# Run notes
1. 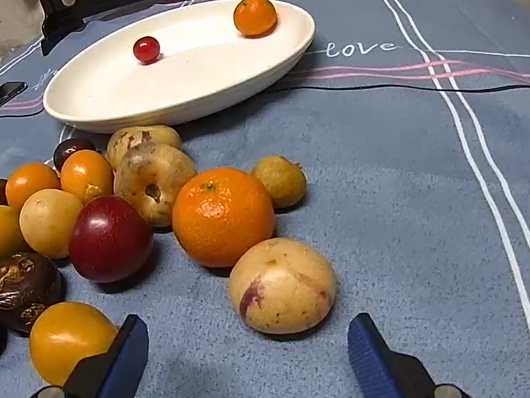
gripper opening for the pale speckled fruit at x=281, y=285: 4.0 cm
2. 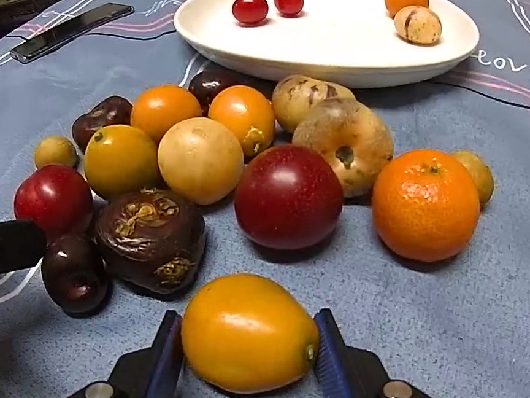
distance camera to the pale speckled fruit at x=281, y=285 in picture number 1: 13.2 cm
